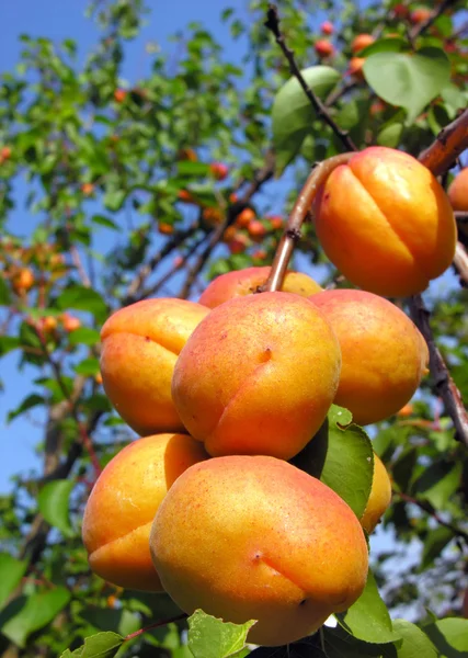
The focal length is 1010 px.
Query: Determine whether the yellow-orange fruit at (260, 547) is narrower than 0.093 m.
Result: yes
Query: Which has the larger distance to the camera, the apricot stem at (299, 219) or the green leaf at (341, 458)?
Result: Farther: the apricot stem
Query: What's the straight distance from the green leaf at (341, 458) over to the apricot stem at (299, 219) (m)? A rough figure will do.
Result: Roughly 0.08 m in a straight line.
